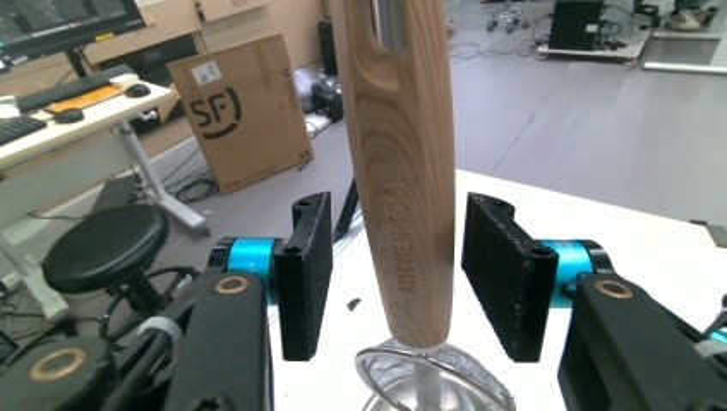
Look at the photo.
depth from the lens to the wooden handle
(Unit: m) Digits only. 0.09
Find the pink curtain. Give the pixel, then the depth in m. pink curtain not visible
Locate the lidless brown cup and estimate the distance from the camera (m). not found
